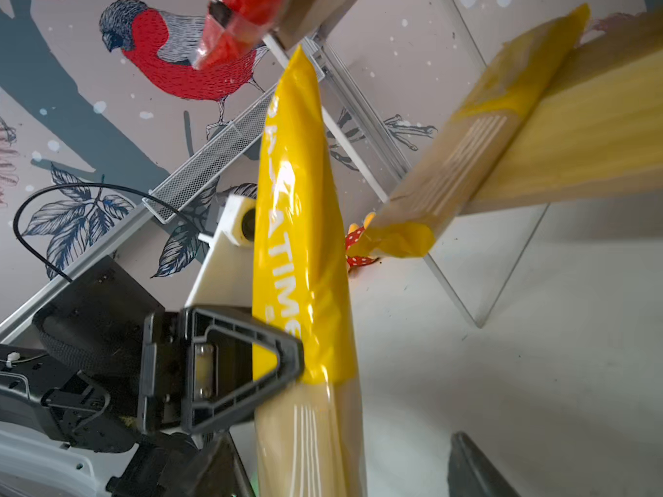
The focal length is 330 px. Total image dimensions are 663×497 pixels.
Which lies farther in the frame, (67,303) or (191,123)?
(191,123)

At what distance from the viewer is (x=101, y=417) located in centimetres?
26.2

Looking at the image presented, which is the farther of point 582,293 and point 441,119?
point 441,119

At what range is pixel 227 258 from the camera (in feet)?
0.743

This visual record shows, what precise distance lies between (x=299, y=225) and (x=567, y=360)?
0.269 meters

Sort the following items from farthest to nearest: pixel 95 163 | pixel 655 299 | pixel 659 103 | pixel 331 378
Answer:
pixel 95 163
pixel 655 299
pixel 659 103
pixel 331 378

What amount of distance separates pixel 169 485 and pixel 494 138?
453 millimetres

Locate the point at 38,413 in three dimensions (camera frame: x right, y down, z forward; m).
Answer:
(-0.244, 0.129, 0.276)

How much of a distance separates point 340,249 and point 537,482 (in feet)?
0.754

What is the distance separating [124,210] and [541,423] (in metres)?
0.729

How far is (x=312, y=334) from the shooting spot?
0.474 ft

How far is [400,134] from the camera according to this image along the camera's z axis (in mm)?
872

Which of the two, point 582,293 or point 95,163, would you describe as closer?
point 582,293

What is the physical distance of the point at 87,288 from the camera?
0.767ft

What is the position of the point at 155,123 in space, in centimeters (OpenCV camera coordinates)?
(-35.6, -23.6, 68.6)

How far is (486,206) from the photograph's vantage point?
9.28 inches

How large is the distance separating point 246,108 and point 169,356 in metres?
0.651

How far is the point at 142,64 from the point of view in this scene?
2.228ft

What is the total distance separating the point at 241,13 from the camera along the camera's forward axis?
178 mm

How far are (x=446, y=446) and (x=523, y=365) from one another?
10.1 cm

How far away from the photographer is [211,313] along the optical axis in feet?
0.621

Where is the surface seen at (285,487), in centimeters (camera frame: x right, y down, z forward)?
(-2.0, 10.0, 14.4)

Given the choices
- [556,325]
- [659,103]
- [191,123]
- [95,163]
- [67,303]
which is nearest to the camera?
[659,103]
